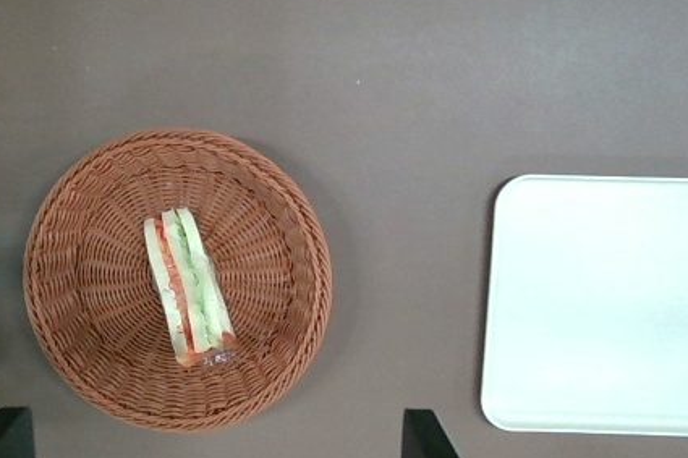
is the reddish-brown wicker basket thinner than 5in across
no
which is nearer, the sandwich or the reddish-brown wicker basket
the sandwich
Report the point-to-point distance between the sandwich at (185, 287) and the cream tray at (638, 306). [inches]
17.8in
